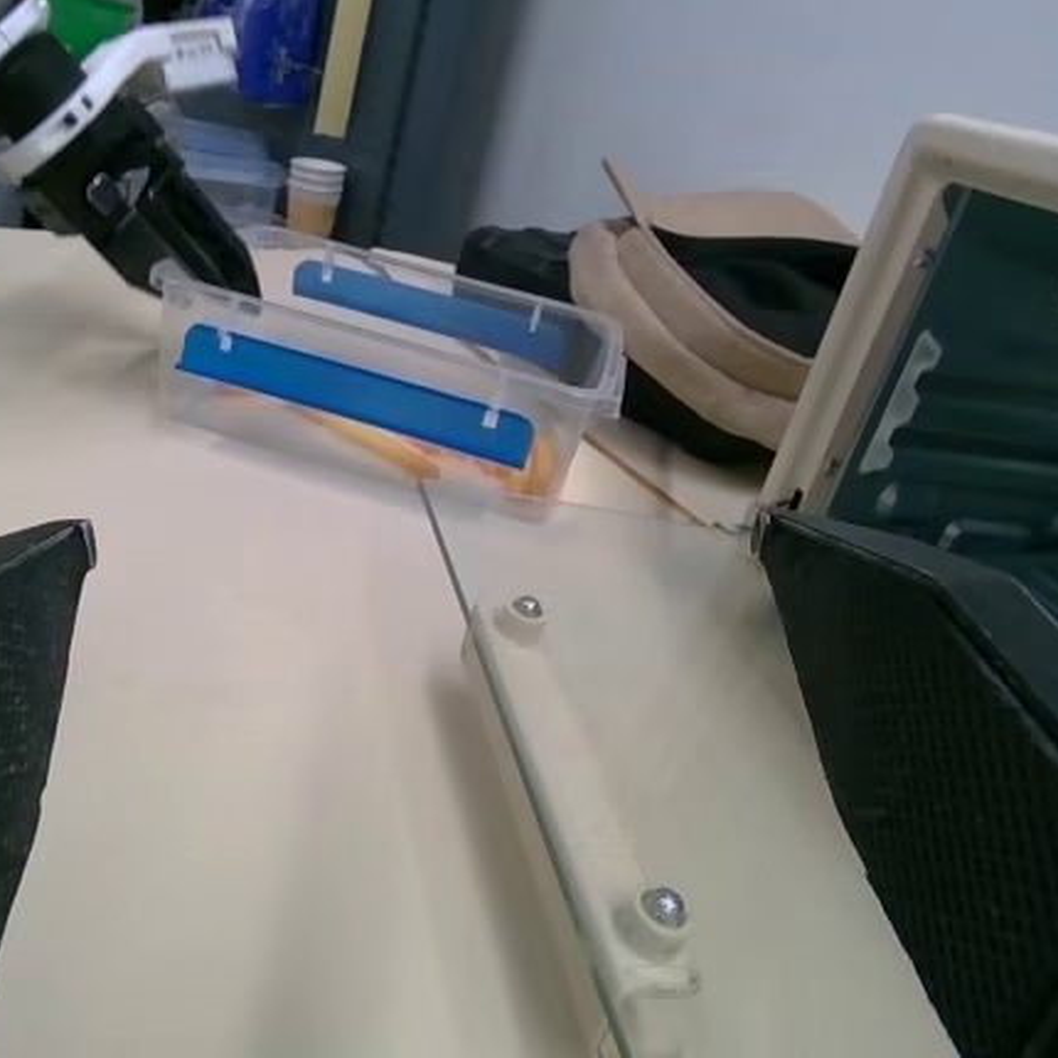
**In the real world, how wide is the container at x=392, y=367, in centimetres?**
~17.6 cm

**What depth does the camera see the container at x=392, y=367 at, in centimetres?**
~38.3 cm

